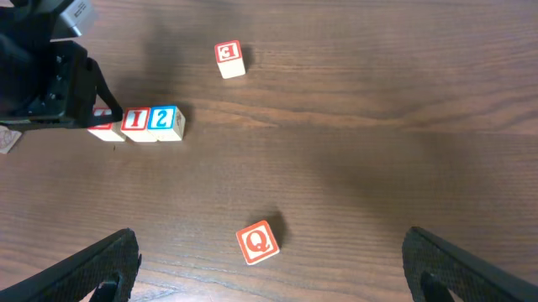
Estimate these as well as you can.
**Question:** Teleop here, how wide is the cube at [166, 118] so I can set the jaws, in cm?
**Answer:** 3.8

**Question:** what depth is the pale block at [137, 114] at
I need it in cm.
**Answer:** 30.4

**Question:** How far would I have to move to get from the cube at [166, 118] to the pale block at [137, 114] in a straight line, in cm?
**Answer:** 3.6

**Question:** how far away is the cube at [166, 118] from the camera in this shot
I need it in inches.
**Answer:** 11.7

